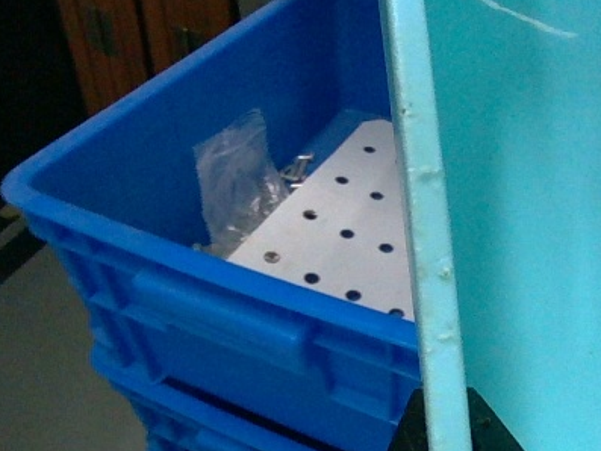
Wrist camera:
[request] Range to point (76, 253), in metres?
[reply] Around 0.375 metres.
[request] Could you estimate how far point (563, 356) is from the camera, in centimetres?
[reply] Around 15.0 centimetres.
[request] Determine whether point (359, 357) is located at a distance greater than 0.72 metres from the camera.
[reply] Nope.
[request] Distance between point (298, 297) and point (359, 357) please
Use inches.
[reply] Around 1.7 inches.
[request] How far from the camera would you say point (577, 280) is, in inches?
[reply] Around 6.2 inches.
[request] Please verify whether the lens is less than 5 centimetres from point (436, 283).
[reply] Nope.
